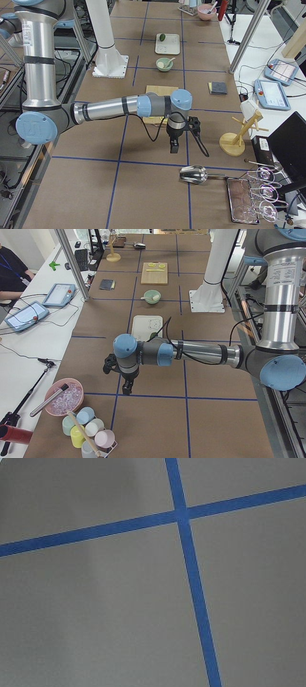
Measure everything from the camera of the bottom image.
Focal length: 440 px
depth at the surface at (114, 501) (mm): 371
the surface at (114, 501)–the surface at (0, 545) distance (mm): 103
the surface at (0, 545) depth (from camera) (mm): 376
